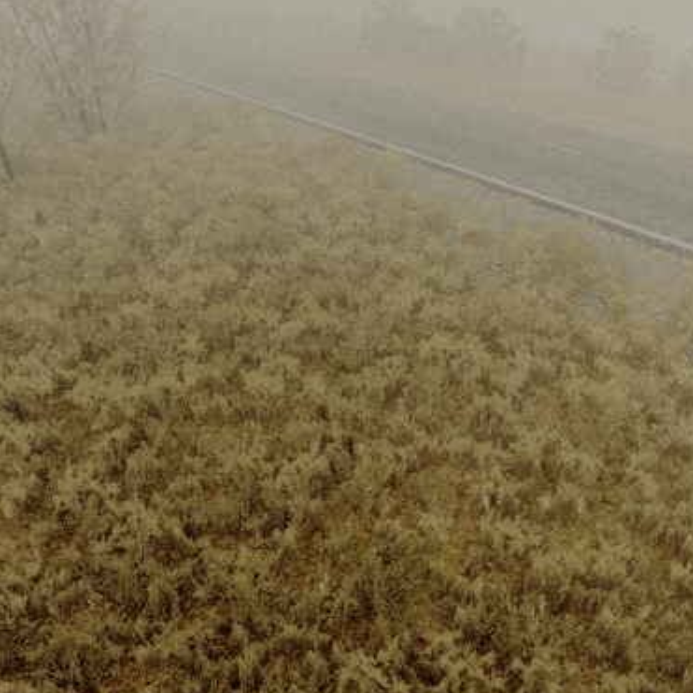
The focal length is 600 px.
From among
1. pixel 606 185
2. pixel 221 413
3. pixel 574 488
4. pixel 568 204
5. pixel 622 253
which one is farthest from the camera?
pixel 606 185

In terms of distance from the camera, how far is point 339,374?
8080 millimetres

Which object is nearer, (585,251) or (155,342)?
(155,342)

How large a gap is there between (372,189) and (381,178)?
3.88 ft

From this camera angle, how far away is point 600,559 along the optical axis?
527 centimetres

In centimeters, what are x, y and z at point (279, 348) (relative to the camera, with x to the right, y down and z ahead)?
(-93, -3, 864)

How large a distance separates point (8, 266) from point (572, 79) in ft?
87.4

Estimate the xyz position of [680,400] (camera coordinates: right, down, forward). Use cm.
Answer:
(431, 66, 758)

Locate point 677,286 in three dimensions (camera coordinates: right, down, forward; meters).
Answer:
(5.64, -1.04, 9.77)

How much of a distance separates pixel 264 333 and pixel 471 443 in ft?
10.8

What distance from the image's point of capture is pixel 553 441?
7.03 metres

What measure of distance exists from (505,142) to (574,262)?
313 inches

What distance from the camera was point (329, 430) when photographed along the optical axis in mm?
7114

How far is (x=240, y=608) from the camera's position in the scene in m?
5.07

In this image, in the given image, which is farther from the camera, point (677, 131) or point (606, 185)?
point (677, 131)

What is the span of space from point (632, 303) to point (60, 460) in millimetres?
7986

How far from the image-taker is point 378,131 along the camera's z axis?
1778cm

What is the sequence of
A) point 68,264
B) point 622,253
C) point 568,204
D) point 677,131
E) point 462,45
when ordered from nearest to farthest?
point 68,264 < point 622,253 < point 568,204 < point 677,131 < point 462,45

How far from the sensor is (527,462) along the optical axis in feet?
21.3

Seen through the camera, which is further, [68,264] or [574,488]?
[68,264]

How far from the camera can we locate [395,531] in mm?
5736

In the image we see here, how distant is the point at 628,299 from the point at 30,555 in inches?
329

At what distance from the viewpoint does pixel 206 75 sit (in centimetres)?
2596
